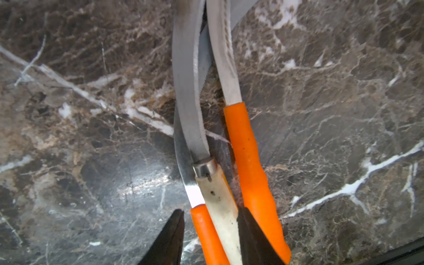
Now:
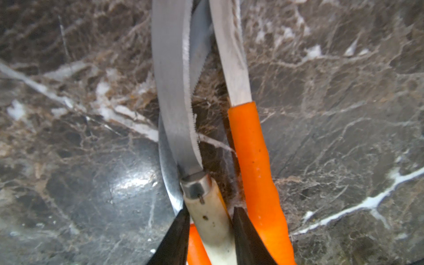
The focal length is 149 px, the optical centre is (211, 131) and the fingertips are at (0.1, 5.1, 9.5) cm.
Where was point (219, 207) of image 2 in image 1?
[223, 185]
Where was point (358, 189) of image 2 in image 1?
[336, 177]
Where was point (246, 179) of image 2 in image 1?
[239, 164]
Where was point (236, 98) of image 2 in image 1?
[230, 100]
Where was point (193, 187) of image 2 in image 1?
[202, 168]
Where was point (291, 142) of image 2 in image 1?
[276, 135]
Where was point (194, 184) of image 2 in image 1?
[203, 166]
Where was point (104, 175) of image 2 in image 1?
[127, 162]
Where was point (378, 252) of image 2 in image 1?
[361, 237]
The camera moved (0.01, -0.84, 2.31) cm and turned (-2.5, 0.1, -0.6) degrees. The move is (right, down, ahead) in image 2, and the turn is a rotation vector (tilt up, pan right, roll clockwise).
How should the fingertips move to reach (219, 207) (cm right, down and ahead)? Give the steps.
Match in image 1: (223, 185)
Lens distortion: small
With the camera's turn undone = (223, 185) rotated by (2.5, -0.1, 0.6) degrees = (222, 178)
Parallax in y = 178 - 207 = -29 px
Pixels from centre = 178 - 131 = 47 px
Depth = (focal length * move down - pixels from centre * move ahead) / parallax = (149 * (-0.84) - 47 * 2.31) / (-29) = (-125.16 - 108.57) / (-29) = -233.73 / (-29) = 8.1 cm
Right of the camera ≈ 0.4 cm
Down from the camera ≈ 3.8 cm
From the fingertips = (right, down, depth) - fingertips = (0.4, 3.8, 8.1) - (0.1, 5.1, 9.5) = (0.3, -1.3, -1.4) cm
If I closed now, would that point be between the fingertips? maybe
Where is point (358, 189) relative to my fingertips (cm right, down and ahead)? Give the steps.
Match in image 1: (336, 177)
Lens distortion: small
With the camera's turn undone = (336, 177) rotated by (2.5, -0.1, 0.6) degrees = (334, 171)
Parallax in x = 334 - 358 = -24 px
Pixels from centre = 334 - 211 = 123 px
Depth = (focal length * move right - pixels from centre * move ahead) / parallax = (149 * 0.01 - 123 * 2.31) / (-24) = (1.49 - 284.13) / (-24) = -282.64 / (-24) = 11.8 cm
Right of the camera ≈ 11.7 cm
Down from the camera ≈ 4.3 cm
From the fingertips = (right, down, depth) - fingertips = (11.7, 4.3, 11.8) - (0.1, 5.1, 9.5) = (11.6, -0.8, 2.3) cm
If I closed now, would that point be between the fingertips? no
